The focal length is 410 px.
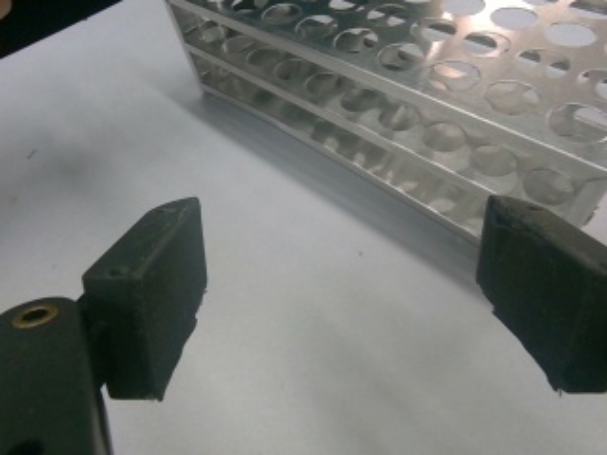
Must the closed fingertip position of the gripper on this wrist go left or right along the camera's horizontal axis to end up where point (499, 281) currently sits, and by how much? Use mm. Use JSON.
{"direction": "right", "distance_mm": 34}

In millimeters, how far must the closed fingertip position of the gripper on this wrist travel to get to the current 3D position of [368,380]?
75

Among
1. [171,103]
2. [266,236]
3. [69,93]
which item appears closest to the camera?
[266,236]

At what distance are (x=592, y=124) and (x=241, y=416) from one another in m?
0.161

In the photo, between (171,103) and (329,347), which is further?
(171,103)

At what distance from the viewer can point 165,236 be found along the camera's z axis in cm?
8.4

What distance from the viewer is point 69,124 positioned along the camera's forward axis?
0.292m

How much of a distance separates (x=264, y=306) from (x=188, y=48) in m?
0.175

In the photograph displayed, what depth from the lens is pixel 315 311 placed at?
0.184 meters

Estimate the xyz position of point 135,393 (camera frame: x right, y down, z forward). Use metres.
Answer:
(-0.030, 0.030, 0.075)

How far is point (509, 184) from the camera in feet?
0.513

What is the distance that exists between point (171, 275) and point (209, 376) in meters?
0.104

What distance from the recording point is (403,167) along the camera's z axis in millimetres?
193

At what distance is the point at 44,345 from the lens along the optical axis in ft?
0.201

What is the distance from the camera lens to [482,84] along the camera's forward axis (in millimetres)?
147

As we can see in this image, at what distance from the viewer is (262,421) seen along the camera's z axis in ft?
0.521

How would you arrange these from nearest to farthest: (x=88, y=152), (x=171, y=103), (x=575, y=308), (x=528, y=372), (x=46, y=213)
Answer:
(x=575, y=308)
(x=528, y=372)
(x=46, y=213)
(x=88, y=152)
(x=171, y=103)

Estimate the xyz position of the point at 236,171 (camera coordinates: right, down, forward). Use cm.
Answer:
(-3.9, -3.3, 24.3)

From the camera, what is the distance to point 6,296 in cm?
20.9

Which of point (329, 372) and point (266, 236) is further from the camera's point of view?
point (266, 236)

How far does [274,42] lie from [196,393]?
0.159 m

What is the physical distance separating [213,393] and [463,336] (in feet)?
0.344

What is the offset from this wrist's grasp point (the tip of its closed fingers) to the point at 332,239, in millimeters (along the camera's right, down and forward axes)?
(3, 0, 93)

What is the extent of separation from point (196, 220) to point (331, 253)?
11.2 centimetres

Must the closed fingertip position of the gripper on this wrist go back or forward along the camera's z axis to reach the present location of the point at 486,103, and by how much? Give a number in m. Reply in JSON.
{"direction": "forward", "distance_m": 0.030}

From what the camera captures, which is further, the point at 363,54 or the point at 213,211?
the point at 213,211

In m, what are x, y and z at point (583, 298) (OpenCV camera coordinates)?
(0.049, 0.013, 0.071)
